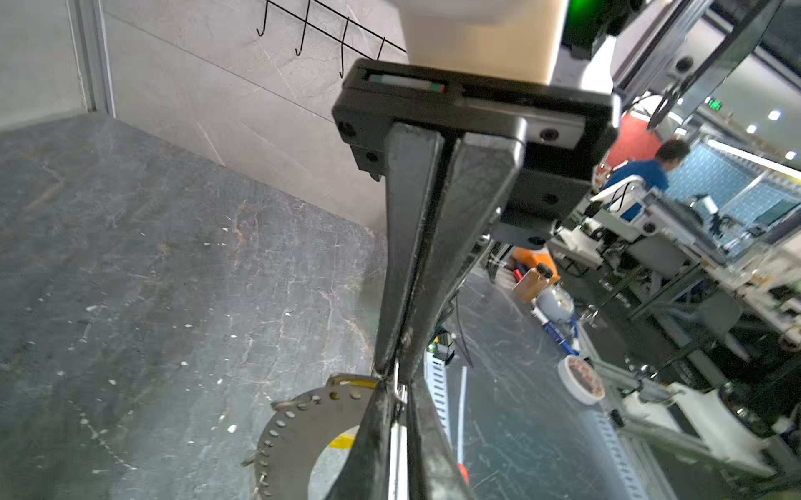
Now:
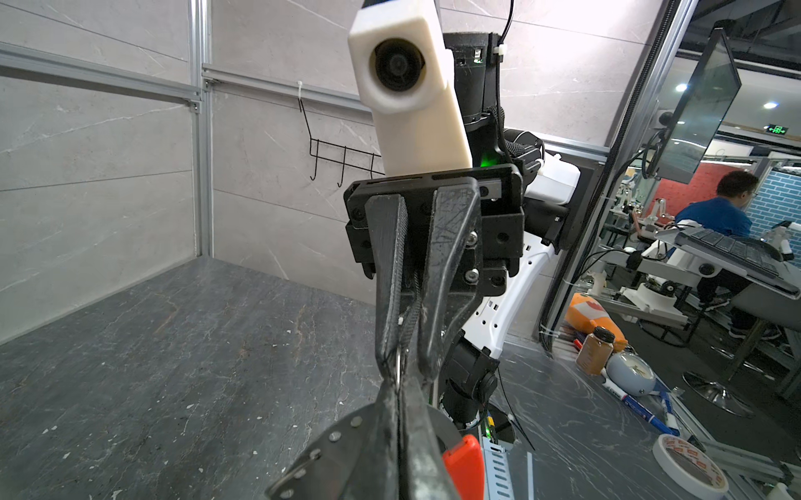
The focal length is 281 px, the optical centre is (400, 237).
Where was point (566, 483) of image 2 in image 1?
[490, 391]
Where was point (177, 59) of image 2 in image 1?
out of view
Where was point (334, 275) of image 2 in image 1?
[283, 170]
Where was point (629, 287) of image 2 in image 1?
[568, 228]
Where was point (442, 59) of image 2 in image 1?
moved
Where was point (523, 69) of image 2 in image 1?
out of view
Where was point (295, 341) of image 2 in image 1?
[233, 241]
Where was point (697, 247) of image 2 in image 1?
[661, 210]
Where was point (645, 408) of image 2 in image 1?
[559, 333]
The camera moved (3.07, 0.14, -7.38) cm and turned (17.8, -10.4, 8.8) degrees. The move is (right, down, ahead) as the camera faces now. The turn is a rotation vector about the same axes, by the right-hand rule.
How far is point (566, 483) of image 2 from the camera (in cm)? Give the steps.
In image 1: (490, 391)
Lens distortion: small, but non-square pixels can throw off triangulation
Estimated depth ≈ 43.7 cm
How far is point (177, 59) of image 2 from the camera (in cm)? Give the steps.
In image 1: out of view, so can't triangulate
Estimated depth ≈ 67.1 cm
